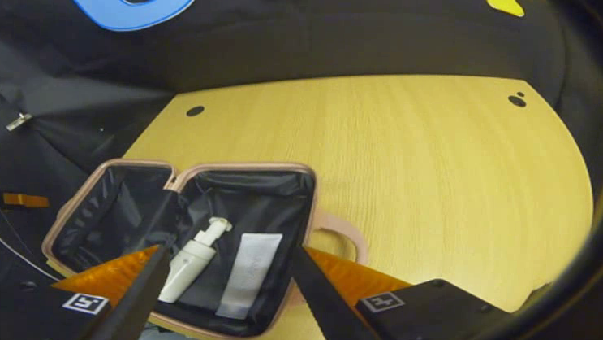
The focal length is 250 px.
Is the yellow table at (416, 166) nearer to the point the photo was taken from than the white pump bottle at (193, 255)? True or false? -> False.
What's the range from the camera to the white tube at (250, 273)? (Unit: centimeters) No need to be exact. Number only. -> 29
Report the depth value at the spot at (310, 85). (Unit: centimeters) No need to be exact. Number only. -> 58
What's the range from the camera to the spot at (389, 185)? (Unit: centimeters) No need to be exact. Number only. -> 37
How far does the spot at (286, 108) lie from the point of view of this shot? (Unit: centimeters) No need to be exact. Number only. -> 52
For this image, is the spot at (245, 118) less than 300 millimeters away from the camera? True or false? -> False.
